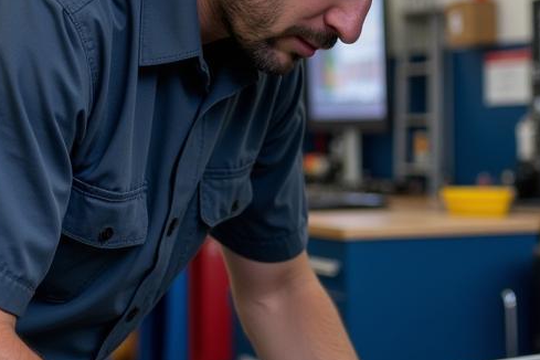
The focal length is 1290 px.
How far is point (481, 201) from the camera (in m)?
3.988
